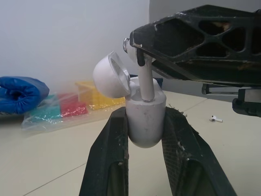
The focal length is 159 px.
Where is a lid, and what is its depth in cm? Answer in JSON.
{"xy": [108, 75], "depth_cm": 6.8}
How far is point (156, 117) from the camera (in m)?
0.076
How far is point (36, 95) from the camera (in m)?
0.404
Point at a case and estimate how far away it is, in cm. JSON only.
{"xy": [146, 126], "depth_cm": 7.7}
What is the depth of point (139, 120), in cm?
7.6
